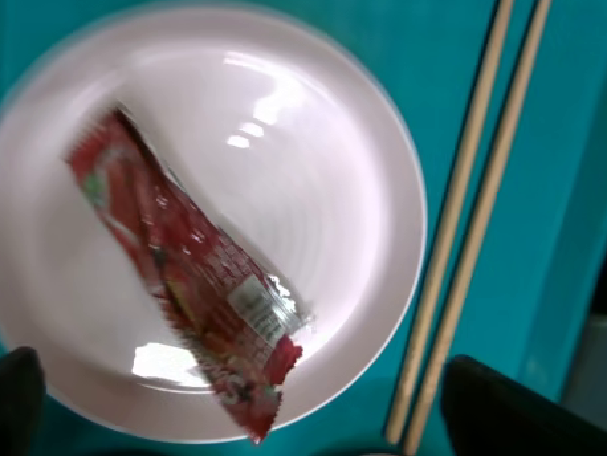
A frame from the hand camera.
> Tell me whether the red sauce packet needs to go down or up in the image to reach the teal tray at column 411, row 25.
A. up
B. down
A. up
> In this image, would the red sauce packet be right or left of the teal tray at column 411, row 25?
A. left
B. right
A. left
> Will the fingertips go beyond the teal tray at column 411, row 25 if the gripper is pushed forward 25 cm?
A. Yes
B. No
A. Yes
